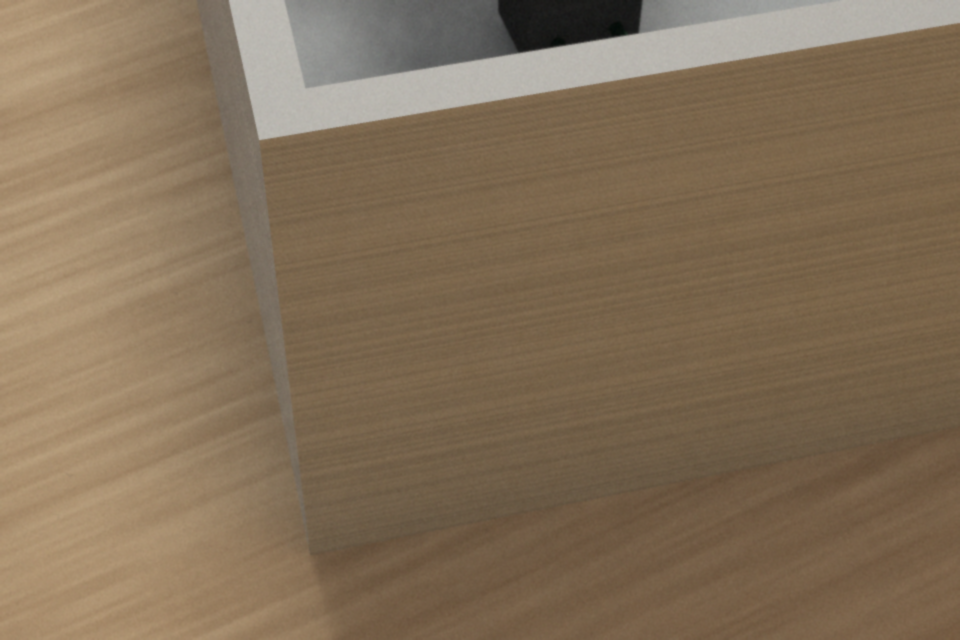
Q: how far away is the plug near <567, 21> from the camera in this shot
(1) 0.588 metres
(2) 1.197 metres
(3) 2.434 metres
A: 1
Q: how far is the plug near <567, 21> from the spot at <152, 479> in real life
(1) 0.121 metres
(2) 0.186 metres
(3) 0.079 metres
A: 2
Q: Tell me the distance from the viewpoint to the spot at <152, 479>.
(1) 1.361 metres
(2) 0.525 metres
(3) 0.845 metres
(4) 0.326 metres
A: 2
